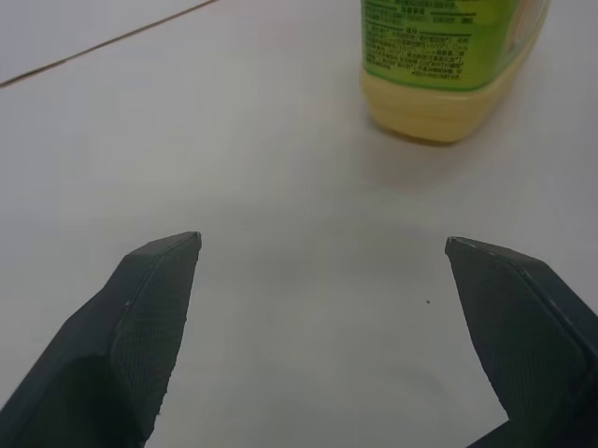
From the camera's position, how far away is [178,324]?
3.28 inches

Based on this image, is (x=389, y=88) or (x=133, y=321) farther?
(x=389, y=88)

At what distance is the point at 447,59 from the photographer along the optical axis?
14.3 centimetres

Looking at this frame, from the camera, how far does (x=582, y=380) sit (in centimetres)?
5.7

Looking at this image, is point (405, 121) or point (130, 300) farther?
point (405, 121)

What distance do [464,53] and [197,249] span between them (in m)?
0.12

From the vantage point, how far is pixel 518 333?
69 millimetres

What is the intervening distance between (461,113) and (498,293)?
0.11 meters

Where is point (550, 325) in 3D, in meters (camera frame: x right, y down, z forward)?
(0.043, 0.017, 0.062)

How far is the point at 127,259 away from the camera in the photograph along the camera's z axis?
74 mm

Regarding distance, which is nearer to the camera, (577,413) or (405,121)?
(577,413)

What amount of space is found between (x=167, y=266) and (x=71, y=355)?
2.5 centimetres

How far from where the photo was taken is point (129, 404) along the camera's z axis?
0.202 ft

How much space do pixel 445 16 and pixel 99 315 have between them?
0.14 m

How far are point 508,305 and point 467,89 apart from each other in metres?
0.11

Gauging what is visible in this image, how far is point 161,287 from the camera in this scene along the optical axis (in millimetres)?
73

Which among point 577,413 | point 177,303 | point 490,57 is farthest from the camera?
point 490,57

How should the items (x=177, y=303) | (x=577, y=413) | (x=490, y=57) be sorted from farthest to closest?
(x=490, y=57)
(x=177, y=303)
(x=577, y=413)

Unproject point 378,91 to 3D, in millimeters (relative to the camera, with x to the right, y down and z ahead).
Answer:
(36, -61, 168)

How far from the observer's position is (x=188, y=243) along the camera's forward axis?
0.303 feet

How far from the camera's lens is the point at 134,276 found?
6.8 cm

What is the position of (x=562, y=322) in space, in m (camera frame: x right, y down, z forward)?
(0.044, 0.016, 0.061)
